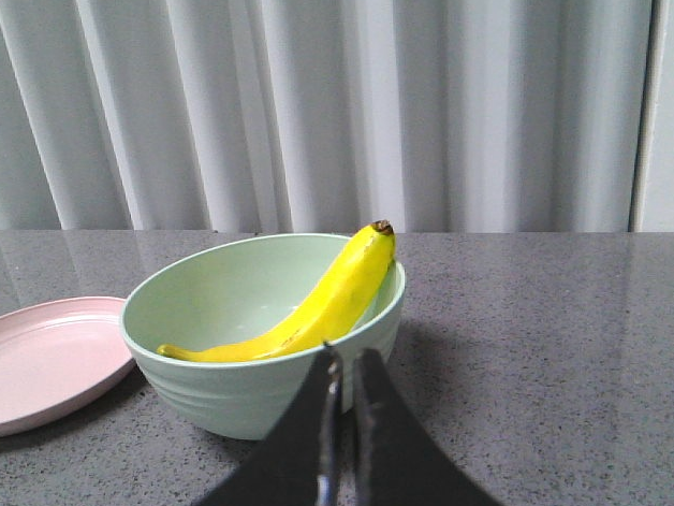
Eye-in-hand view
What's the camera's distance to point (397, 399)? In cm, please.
About 9.1cm from the camera.
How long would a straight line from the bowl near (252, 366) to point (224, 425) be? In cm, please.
Roughly 5.7cm.
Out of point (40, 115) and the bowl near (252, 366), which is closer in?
The closer one is the bowl near (252, 366).
